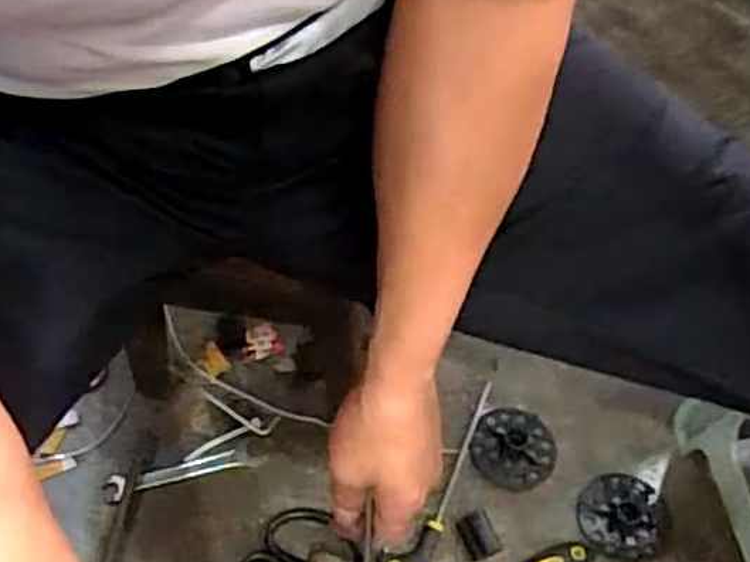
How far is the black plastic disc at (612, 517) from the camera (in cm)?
71.9
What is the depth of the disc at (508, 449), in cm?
76.1
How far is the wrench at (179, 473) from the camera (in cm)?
75.7
